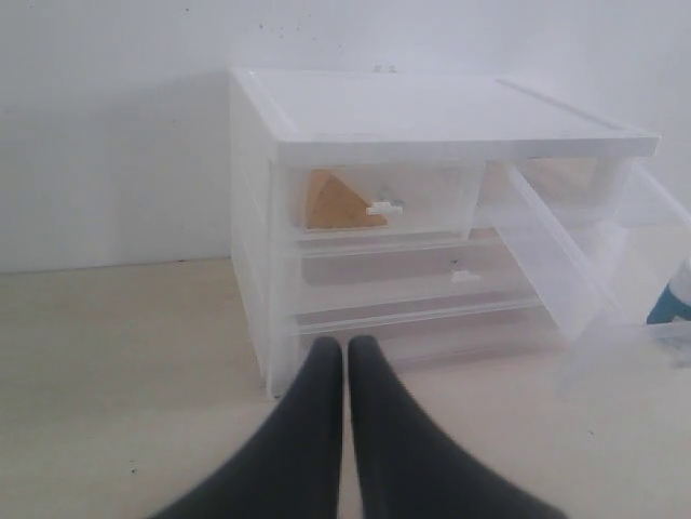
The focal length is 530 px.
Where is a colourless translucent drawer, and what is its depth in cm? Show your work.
Position in the image: (325, 202)
Edges: (277, 204), (477, 198)
Apparent size = √((477 − 277)² + (204 − 198)²) = 200 px
Real size ≈ 17.0 cm
Depth = focal length × real size / apparent size = 530 × 17.0 / 200 = 45.0 cm
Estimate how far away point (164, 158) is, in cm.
60.2
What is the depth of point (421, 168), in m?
0.43
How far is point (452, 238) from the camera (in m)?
0.46
